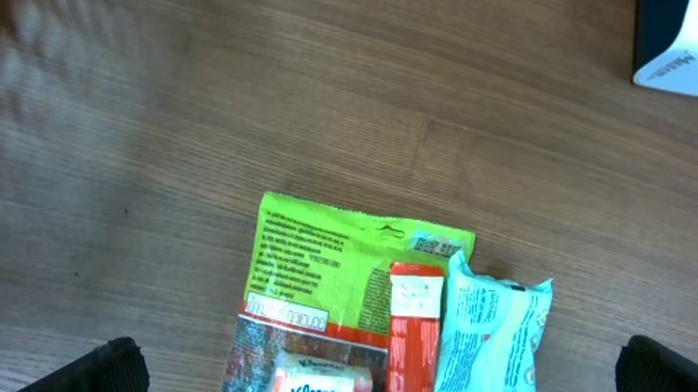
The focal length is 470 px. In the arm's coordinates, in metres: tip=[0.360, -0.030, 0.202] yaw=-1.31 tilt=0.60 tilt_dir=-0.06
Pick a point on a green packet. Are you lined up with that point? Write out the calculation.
Green packet: at (327, 247)
Going straight down, the gripper lands at: (312, 287)
Offset right in the picture ≈ 0.007 m
Offset up in the picture ≈ 0.024 m
Picture right, in the arm's axes = (cos(yaw), sin(yaw)) = (cos(-1.31), sin(-1.31)) = (0.258, -0.966)
Picture up, in the arm's axes = (-sin(yaw), cos(yaw)) = (0.966, 0.258)
Move = offset right · picture right + offset up · picture up = 0.007 · (0.258, -0.966) + 0.024 · (0.966, 0.258) = (0.025, -0.001) m
Target = tip + move = (0.360, -0.030) + (0.025, -0.001) = (0.385, -0.031) m
Length of the move = √(0.025² + (-0.001)²) = 0.025 m
Lined up (within 0.02 m)? 0.025 ≥ 0.02, so no
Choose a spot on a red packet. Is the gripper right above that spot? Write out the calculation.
Red packet: at (417, 280)
Going straight down, the gripper lands at: (312, 287)
Offset right in the picture ≈ 0.062 m
Offset up in the picture ≈ 0.004 m
Picture right, in the arm's axes = (cos(yaw), sin(yaw)) = (cos(-1.31), sin(-1.31)) = (0.258, -0.966)
Picture up, in the arm's axes = (-sin(yaw), cos(yaw)) = (0.966, 0.258)
Move = offset right · picture right + offset up · picture up = 0.062 · (0.258, -0.966) + 0.004 · (0.966, 0.258) = (0.020, -0.059) m
Target = tip + move = (0.360, -0.030) + (0.020, -0.059) = (0.380, -0.089) m
Length of the move = √(0.020² + (-0.059)²) = 0.062 m
Lined up (within 0.02 m)? 0.062 ≥ 0.02, so no
